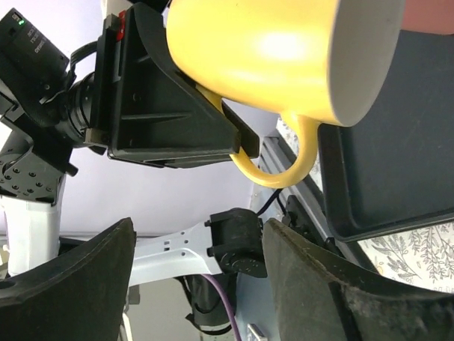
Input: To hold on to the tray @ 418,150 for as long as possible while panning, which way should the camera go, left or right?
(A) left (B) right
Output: B
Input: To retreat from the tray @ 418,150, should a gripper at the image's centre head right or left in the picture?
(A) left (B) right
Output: A
